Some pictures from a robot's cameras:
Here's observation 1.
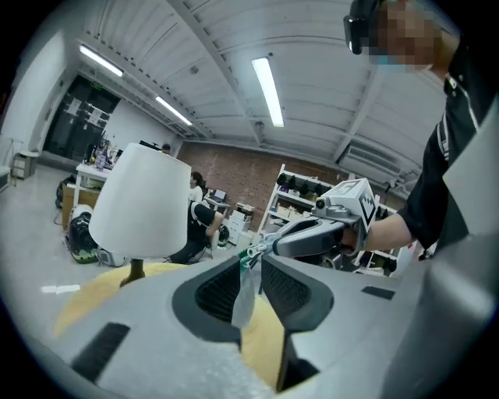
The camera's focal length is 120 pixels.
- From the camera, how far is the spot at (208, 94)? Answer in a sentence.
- The depth is 2.03 m.
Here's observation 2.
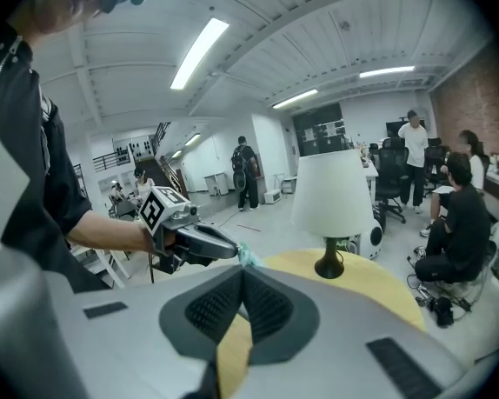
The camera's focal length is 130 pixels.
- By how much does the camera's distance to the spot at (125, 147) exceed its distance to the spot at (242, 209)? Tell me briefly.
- Roughly 2.29 m farther from the camera.
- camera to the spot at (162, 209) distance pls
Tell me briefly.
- Close to 0.19 m.
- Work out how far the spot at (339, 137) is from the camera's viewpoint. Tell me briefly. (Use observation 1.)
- Somewhere near 2.00 m.
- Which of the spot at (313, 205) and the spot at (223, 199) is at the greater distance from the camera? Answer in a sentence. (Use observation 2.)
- The spot at (223, 199) is further.
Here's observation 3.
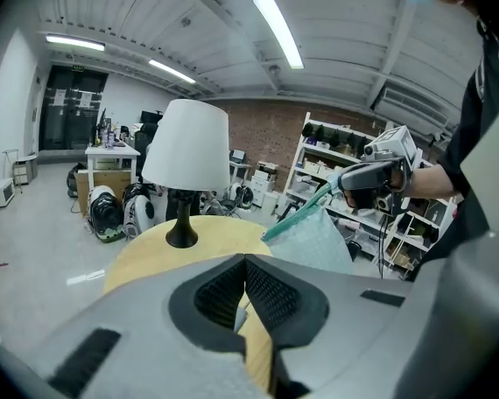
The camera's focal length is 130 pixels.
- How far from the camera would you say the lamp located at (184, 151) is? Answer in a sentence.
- The depth is 0.21 m.
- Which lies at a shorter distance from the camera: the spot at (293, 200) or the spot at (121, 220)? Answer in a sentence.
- The spot at (121, 220) is the nearer one.
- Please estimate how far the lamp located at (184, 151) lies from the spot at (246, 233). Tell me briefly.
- About 0.40 m, straight-line.
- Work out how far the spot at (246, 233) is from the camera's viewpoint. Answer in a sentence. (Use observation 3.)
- The spot at (246, 233) sits about 0.52 m away.
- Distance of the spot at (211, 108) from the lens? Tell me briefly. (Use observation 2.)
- 3.21 m.
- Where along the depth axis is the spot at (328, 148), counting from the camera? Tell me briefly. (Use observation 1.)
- Approximately 2.46 m.
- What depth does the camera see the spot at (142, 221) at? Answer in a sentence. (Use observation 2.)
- It's about 0.20 m away.
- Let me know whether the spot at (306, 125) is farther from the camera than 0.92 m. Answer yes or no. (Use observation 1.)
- Yes.
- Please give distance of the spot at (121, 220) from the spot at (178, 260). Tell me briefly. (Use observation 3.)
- Around 1.49 m, point to point.
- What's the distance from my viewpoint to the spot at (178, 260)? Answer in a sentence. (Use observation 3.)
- It's about 0.30 m away.
